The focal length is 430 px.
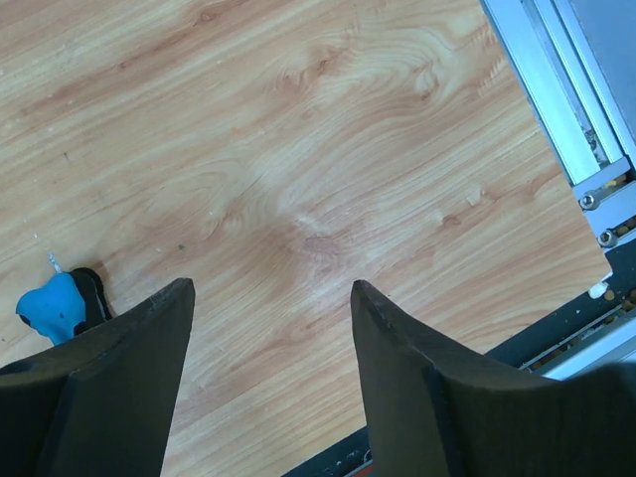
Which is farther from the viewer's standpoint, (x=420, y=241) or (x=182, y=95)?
(x=420, y=241)

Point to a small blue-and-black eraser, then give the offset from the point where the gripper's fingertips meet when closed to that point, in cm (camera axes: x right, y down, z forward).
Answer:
[56,306], offset (-12.1, 1.7, 6.6)

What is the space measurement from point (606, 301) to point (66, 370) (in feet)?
1.07

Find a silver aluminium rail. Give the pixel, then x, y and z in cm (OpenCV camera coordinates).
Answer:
(567,119), at (16.3, -7.8, 28.9)

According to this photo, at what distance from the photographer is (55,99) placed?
0.23 metres

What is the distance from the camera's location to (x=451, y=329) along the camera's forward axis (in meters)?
0.27

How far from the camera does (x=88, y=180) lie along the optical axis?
0.756ft

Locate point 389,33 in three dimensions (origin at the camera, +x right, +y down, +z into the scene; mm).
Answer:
(41, -120, 252)

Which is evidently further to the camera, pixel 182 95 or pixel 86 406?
pixel 182 95

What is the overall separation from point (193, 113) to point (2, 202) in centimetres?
11.7

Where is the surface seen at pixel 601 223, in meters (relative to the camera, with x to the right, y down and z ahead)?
(0.190, -0.010, 0.298)

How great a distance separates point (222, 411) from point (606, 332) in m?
0.25

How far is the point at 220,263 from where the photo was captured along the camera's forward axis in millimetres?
245

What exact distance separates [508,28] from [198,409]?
0.30 m

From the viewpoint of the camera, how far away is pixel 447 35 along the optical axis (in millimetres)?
258

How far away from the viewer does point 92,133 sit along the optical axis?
0.23 metres

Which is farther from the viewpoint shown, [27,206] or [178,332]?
[27,206]

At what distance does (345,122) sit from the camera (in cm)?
25.1

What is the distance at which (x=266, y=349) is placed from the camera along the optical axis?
25.3cm
